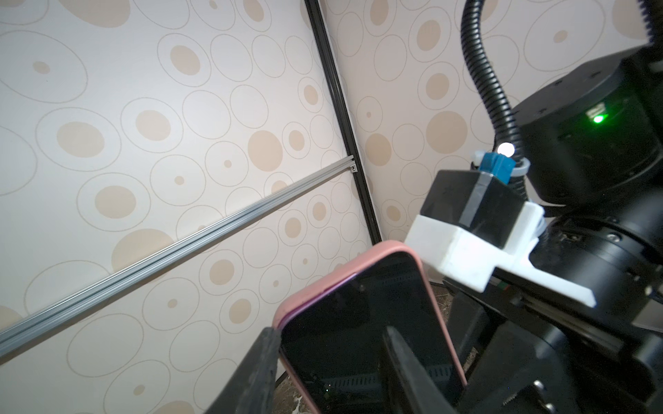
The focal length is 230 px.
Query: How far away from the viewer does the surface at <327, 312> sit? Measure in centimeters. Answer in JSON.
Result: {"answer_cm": 10.3}
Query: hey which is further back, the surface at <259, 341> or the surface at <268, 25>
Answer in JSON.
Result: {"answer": "surface at <268, 25>"}
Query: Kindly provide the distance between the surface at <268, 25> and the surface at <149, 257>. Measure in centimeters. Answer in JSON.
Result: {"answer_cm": 64.2}
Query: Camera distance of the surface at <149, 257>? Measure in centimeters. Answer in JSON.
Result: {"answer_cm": 45.6}
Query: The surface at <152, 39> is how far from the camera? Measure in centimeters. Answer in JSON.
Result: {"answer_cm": 48.5}
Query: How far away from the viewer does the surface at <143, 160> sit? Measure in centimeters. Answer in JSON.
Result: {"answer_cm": 47.3}
